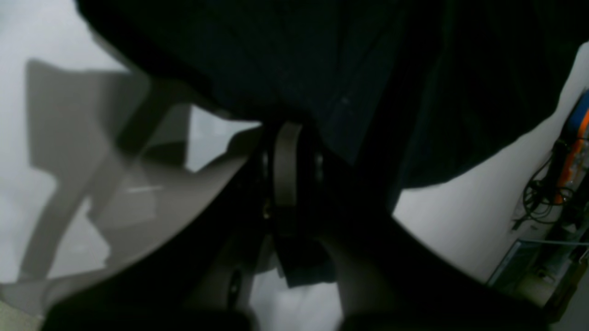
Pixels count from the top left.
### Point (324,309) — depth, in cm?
22.5 cm.

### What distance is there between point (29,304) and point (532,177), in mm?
492 mm.

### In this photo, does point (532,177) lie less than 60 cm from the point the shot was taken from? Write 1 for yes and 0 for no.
1

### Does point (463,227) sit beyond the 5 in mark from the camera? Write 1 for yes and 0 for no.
1

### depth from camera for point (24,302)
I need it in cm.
10.1 cm.

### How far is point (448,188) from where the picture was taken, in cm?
23.4 cm.

